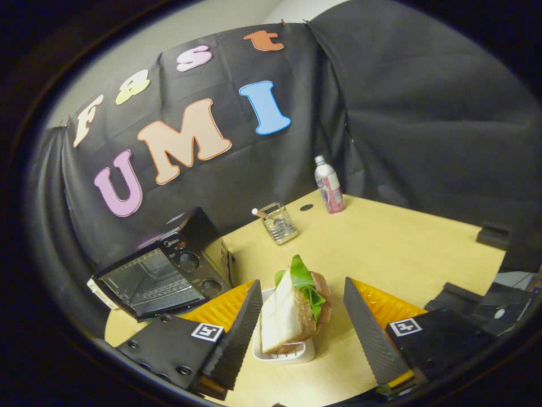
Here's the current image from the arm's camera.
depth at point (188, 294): 34 cm
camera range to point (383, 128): 70 cm
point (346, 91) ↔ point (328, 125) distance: 27 cm
